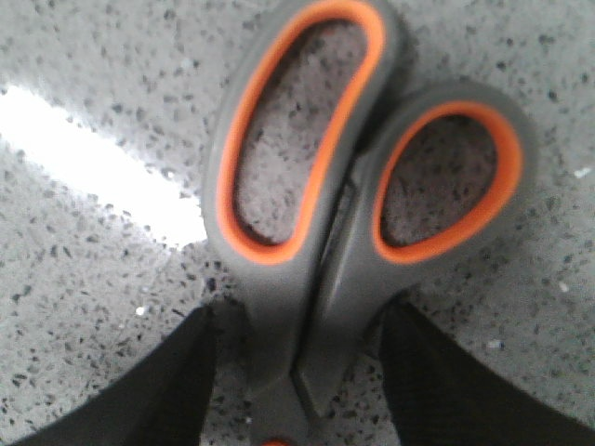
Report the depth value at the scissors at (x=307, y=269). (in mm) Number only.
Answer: 114
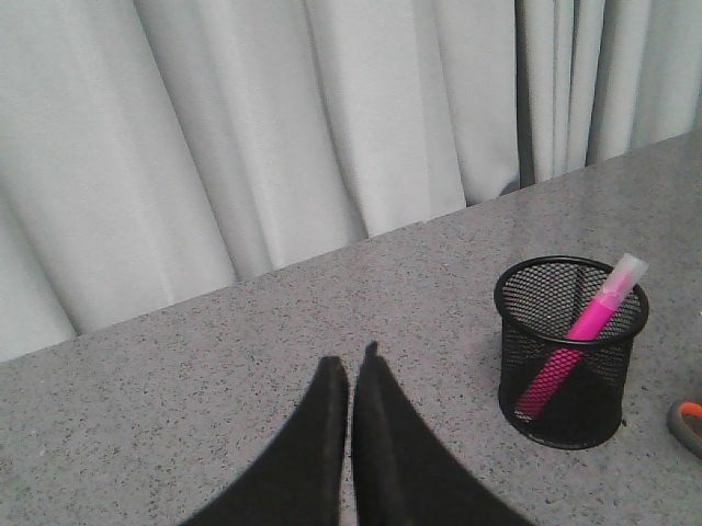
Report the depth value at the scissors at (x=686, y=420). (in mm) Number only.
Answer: 355
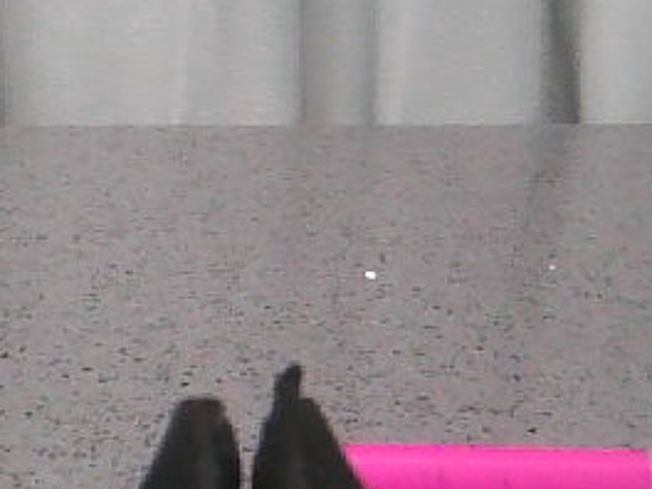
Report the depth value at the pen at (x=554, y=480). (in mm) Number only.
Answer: 314
